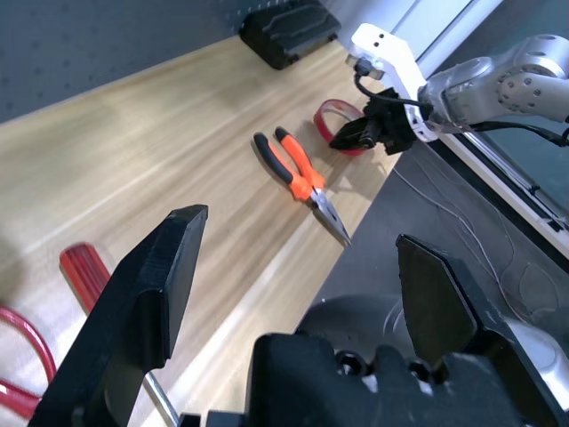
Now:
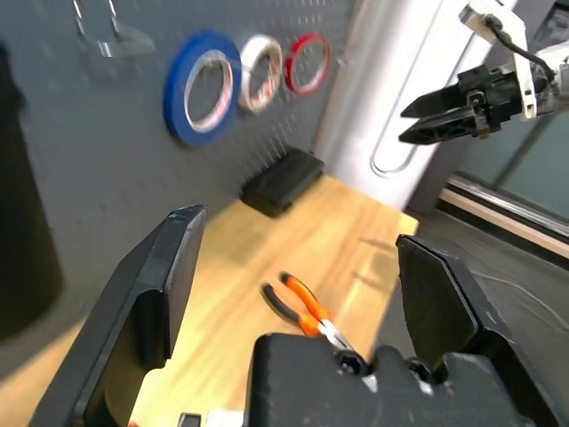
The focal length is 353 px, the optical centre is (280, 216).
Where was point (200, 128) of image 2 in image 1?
out of view
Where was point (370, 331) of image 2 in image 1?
[359, 210]
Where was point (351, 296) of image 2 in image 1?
[346, 172]
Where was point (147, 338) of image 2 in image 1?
on the gripper
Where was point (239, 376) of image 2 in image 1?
[219, 221]
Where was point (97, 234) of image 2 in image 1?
out of view
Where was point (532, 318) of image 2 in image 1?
[465, 249]
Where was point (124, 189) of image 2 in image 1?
out of view
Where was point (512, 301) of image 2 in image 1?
[453, 231]
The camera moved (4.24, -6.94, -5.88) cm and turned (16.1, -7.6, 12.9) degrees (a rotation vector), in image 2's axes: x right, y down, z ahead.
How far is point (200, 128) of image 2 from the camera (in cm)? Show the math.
Same point in image 1: out of view, so can't triangulate
Estimated depth ≈ 37.5 cm
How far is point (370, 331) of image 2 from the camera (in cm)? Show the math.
Same point in image 1: (359, 210)
Lens distortion: small
With the camera's turn undone = (359, 210) rotated by (-16.1, 7.6, -12.9) degrees = (421, 288)
Parallax in x = 421 − 370 = 51 px
Pixels from centre = 421 − 280 = 141 px
Depth = (focal length × move right − pixels from centre × move ahead) / parallax = (353 × 4.24 − 141 × (-5.88)) / 51 = (1496.72 − (-829.08)) / 51 = 2325.8 / 51 = 45.6 cm
